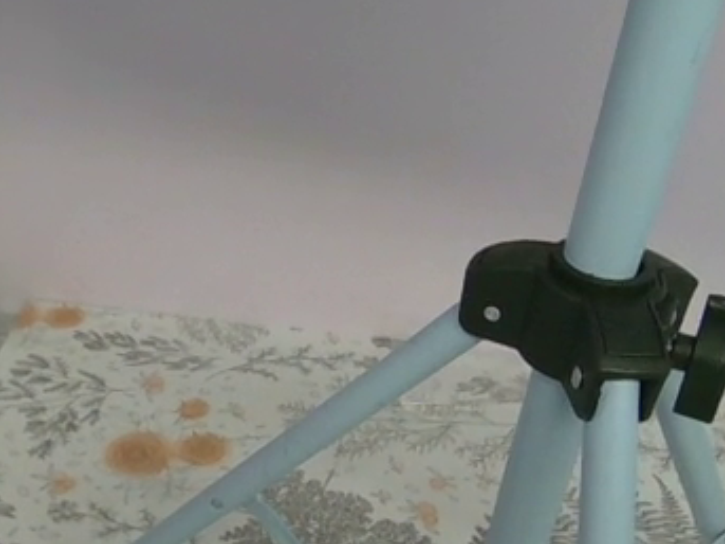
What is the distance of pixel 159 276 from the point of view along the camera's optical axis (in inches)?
26.30

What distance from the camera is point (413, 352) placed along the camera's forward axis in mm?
287

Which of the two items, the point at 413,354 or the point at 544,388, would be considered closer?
the point at 544,388

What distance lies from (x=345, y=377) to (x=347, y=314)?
0.056 metres

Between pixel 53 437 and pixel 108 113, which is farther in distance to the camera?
pixel 108 113

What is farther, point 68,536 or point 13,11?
point 13,11

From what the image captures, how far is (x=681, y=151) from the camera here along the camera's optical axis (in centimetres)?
61.2

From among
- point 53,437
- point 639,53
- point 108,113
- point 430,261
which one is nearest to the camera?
point 639,53

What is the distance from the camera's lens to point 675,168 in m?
0.619

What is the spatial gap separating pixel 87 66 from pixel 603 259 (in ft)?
1.425

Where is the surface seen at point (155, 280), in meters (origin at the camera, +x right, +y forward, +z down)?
(-0.156, 0.670, 0.006)

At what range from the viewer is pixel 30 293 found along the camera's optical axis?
2.222 feet

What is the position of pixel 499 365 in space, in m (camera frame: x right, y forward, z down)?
(0.094, 0.678, 0.067)

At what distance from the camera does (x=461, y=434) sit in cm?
61.1

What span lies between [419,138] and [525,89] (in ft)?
0.231

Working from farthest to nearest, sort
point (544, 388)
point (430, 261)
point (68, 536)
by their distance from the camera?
point (430, 261)
point (68, 536)
point (544, 388)

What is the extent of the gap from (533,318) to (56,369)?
1.458 feet

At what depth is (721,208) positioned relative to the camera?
2.077 ft

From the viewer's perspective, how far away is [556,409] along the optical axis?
0.869ft

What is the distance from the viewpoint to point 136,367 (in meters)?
0.627

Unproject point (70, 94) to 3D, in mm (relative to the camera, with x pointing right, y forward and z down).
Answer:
(-195, 592, -119)

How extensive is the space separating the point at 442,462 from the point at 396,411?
51 millimetres

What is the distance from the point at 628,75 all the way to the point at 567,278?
0.173ft
